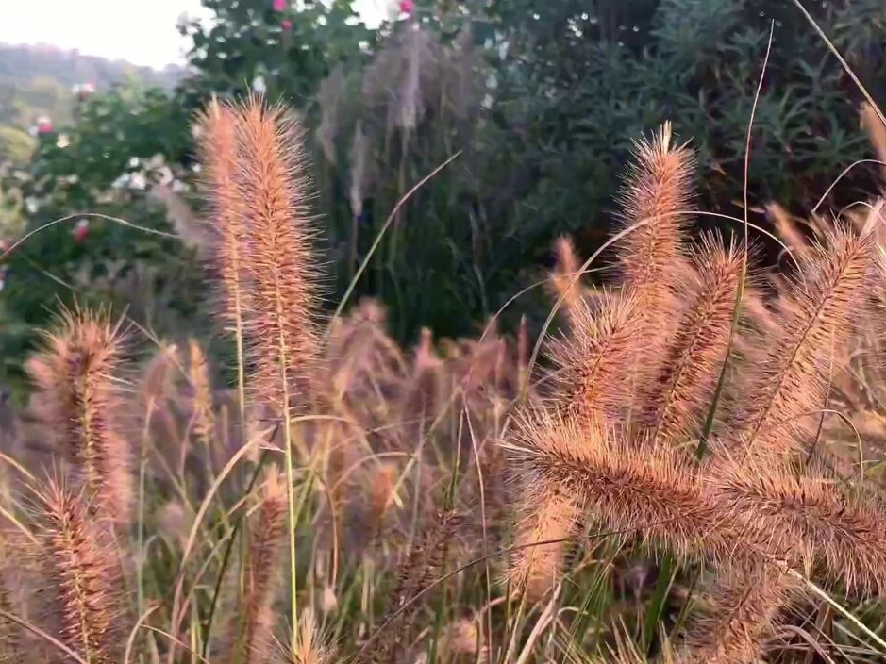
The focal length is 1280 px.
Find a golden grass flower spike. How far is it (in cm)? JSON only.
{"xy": [276, 255], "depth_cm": 54.5}
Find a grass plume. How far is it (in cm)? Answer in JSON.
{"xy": [87, 410], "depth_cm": 52.5}
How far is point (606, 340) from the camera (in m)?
0.520
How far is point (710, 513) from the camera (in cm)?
45.2
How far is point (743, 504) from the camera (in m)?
0.445
